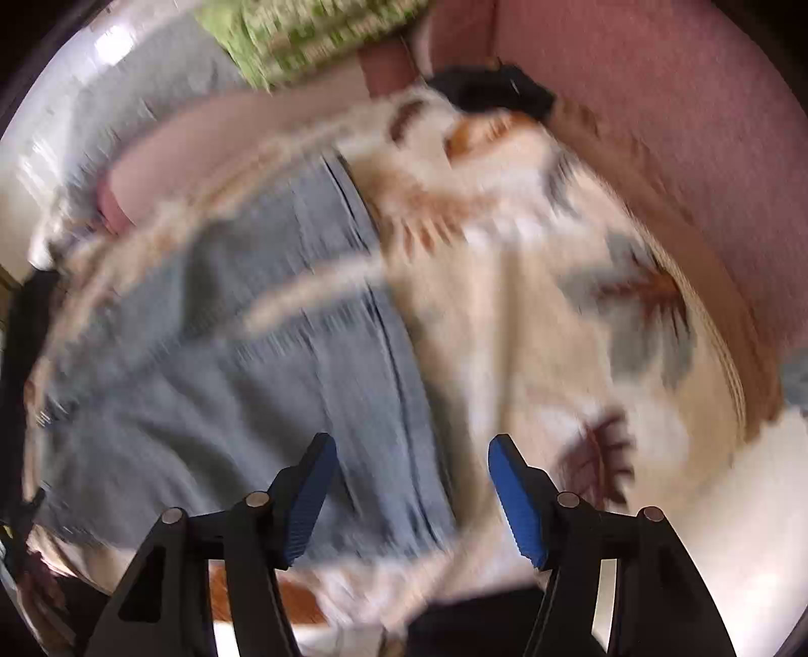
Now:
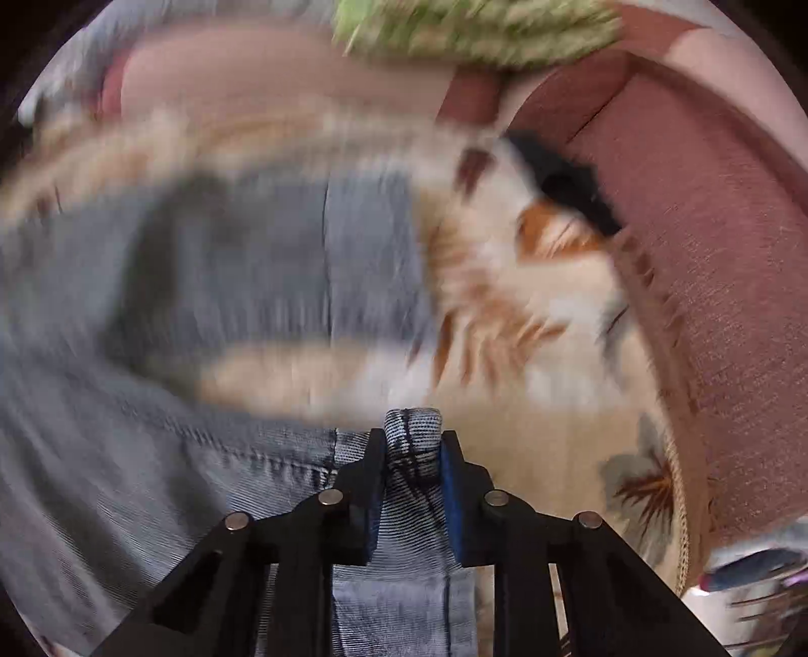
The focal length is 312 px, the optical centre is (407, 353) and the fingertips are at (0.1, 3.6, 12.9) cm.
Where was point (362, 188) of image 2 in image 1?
[313, 178]
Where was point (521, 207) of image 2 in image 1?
[445, 129]
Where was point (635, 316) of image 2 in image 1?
[577, 157]
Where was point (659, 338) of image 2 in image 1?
[614, 166]
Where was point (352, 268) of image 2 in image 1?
[315, 226]
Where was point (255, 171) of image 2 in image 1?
[247, 203]
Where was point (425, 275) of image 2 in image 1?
[367, 208]
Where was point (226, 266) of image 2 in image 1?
[243, 261]
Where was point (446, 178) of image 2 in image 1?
[380, 139]
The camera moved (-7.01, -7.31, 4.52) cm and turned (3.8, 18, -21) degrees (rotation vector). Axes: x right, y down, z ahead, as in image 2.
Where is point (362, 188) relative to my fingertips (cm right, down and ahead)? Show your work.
Match in image 1: (313, 178)
Lens distortion: significant, but it mostly cancels in the depth
Corrected for the turn = (313, 178) rotated by (-3.8, -18, 21) degrees = (276, 143)
Disparity in x = 276 - 362 = -86 px
Pixels from centre = 276 - 407 = -131 px
Depth = (focal length * move right - pixels from centre * move ahead) / disparity = (312 * (-7.01) - (-131) * 4.52) / (-86) = (-2187.12 - (-592.12)) / (-86) = -1595 / (-86) = 18.5 cm
Right of the camera: about -3.0 cm
Down from the camera: about -10.9 cm
Offset = (right, down, depth) - fingertips = (-3.0, -10.9, 18.5) - (0.1, 3.6, 12.9) = (-3.1, -14.5, 5.6) cm
If I closed now, would that point be between the fingertips? no
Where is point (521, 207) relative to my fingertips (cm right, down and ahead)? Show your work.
Match in image 1: (445, 129)
Lens distortion: too large to triangulate
Depth: about 24.6 cm
Right of the camera: about 10.3 cm
Down from the camera: about -13.1 cm
Offset = (right, down, depth) - fingertips = (10.3, -13.1, 24.6) - (0.1, 3.6, 12.9) = (10.2, -16.7, 11.7) cm
If I closed now, would that point be between the fingertips? no
